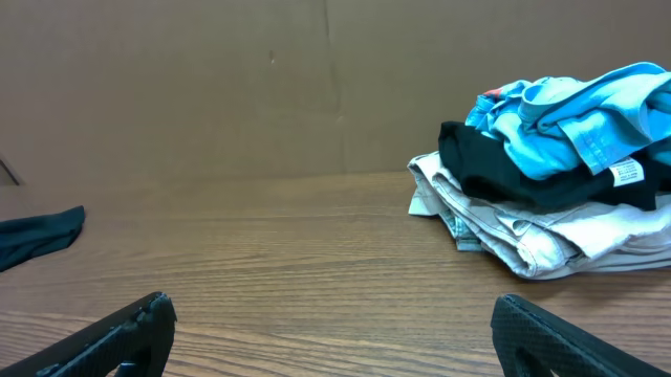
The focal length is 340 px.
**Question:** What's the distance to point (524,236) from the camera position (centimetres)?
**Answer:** 31.6 cm from the camera.

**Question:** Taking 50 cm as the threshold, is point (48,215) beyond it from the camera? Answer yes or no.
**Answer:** Yes.

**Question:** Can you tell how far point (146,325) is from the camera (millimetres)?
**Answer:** That's 81 mm.

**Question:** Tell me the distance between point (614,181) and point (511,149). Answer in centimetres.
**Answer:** Around 8.9 cm.

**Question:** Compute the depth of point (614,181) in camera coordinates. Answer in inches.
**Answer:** Somewhere near 11.8 in.

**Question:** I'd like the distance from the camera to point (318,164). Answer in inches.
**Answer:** Its depth is about 25.6 in.

